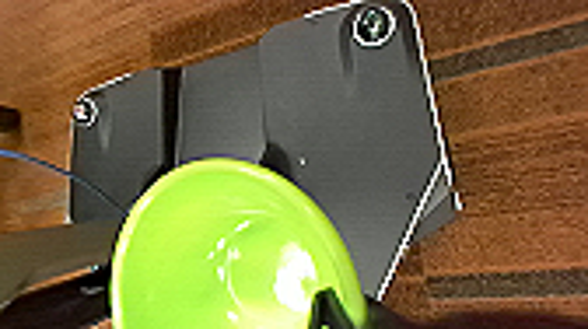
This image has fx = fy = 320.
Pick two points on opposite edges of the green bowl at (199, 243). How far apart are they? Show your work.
True size ≈ 9.9 cm
Endpoints: (117, 243), (341, 243)
Apparent size = 341 − 117 = 224 px
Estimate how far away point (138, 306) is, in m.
0.141
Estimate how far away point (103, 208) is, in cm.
56.9
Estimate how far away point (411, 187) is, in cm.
38.4
